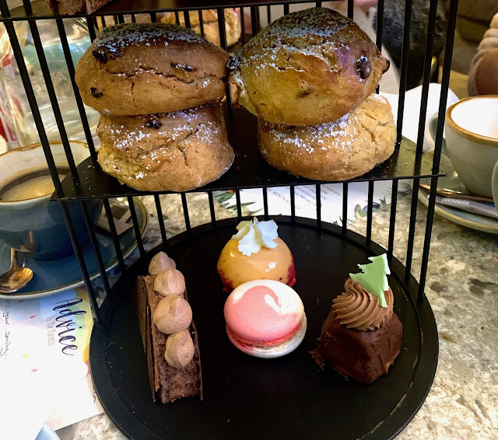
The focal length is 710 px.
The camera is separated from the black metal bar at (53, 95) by 343 millimeters.
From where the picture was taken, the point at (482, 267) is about 432 millimeters away.
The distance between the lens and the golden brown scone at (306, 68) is 316 millimeters.
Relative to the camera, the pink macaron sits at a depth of 362 millimeters.
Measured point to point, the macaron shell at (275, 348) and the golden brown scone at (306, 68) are 144 millimeters apart.
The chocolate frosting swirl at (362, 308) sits 345 millimeters from the camera.
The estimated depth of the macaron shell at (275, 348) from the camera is 368 millimeters.
